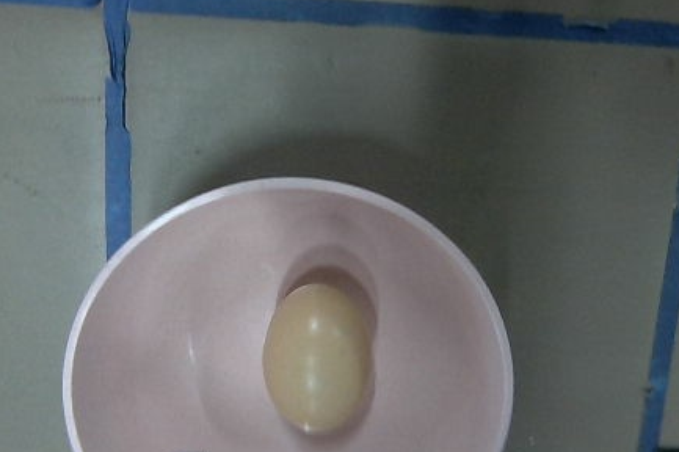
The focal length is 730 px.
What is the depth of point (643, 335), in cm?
32.6
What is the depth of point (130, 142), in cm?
29.0
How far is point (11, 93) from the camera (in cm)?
28.2
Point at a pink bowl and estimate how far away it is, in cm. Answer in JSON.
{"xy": [162, 377], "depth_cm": 28.6}
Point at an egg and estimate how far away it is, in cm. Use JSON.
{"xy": [319, 341], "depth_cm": 27.4}
